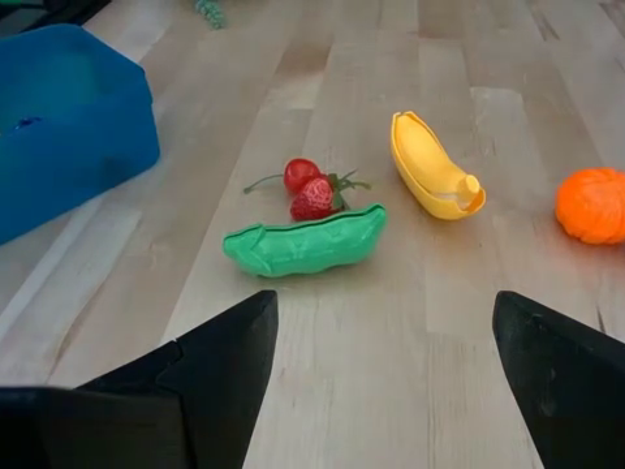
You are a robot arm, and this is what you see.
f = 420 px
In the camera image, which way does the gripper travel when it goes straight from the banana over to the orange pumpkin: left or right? right
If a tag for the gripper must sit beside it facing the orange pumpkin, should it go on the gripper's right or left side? right
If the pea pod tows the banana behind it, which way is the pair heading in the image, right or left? left
